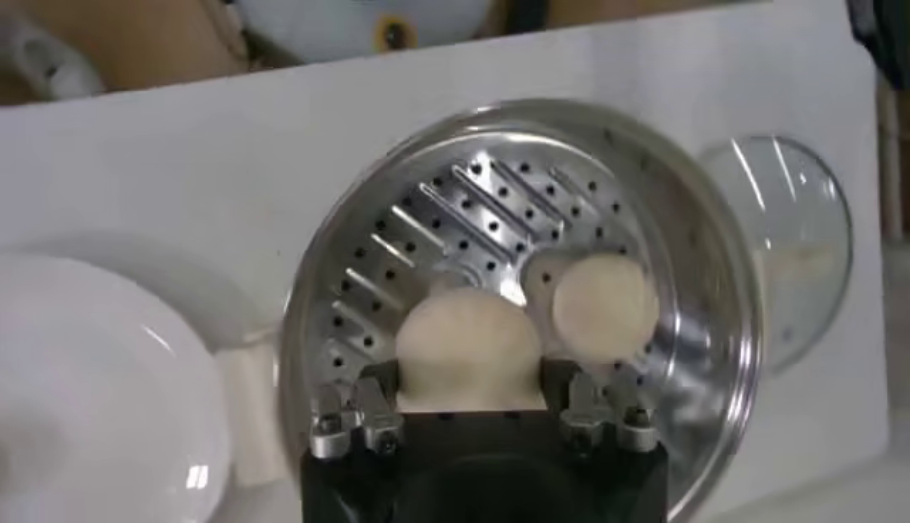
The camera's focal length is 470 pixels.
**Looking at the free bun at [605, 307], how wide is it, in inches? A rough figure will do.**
Maybe 3 in.

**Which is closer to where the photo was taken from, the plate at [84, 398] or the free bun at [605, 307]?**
The free bun, I think.

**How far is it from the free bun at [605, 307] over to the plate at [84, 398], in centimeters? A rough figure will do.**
roughly 45 cm

